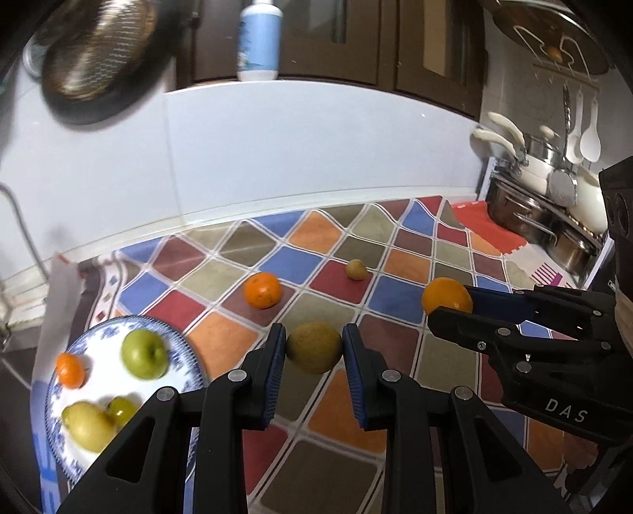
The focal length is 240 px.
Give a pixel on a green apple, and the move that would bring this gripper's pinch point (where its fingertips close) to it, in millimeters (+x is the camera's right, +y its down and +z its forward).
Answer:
(144,353), offset (-145, 38, 33)

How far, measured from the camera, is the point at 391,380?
0.074 m

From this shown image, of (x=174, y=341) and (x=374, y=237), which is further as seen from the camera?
(x=374, y=237)

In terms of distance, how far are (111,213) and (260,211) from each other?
243 mm

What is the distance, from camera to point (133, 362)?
0.156 m

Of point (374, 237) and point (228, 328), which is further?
point (374, 237)

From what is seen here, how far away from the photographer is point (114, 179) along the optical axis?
24.0 centimetres

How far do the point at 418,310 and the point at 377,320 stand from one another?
0.058 metres

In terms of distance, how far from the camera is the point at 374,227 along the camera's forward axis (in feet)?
1.367

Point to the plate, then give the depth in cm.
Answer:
(186, 352), 20.0 cm

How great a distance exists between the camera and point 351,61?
1.058 ft

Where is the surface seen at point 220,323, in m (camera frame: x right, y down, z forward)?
(-0.102, 0.060, 0.248)

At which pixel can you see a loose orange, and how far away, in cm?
[262,290], 25.2 cm

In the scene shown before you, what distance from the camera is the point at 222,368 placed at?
20.4 cm

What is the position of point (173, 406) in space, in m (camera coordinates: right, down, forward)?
(-0.045, 0.044, 0.059)

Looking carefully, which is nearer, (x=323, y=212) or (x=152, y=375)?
(x=152, y=375)

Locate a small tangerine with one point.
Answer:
(70, 370)

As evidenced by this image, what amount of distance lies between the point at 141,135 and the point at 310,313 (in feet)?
1.061

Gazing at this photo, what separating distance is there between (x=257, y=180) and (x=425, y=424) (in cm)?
35.9

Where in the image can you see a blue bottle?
[259,40]

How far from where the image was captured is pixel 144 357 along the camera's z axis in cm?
16.2

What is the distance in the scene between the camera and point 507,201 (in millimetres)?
451

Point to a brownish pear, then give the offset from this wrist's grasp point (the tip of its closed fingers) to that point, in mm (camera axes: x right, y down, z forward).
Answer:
(313,347), offset (0, 2, -21)
